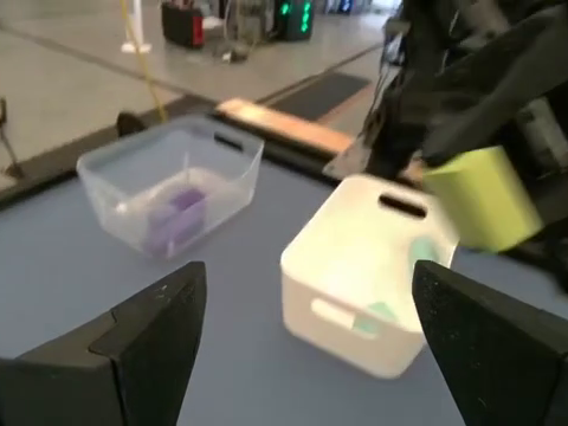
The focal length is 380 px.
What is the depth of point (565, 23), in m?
0.15
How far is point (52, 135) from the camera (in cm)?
233.3
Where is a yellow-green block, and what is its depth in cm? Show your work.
Pixel: (475, 184)
Opposite edges: (458, 156), (508, 247)
Span in pixels = sqrt((508 - 458)**2 + (247 - 156)**2) = 104 px
Actual span ~ 3.6 cm
Depth = focal length * actual span / span in pixels = 380 * 3.6 / 104 = 13.2 cm
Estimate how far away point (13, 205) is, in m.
0.48
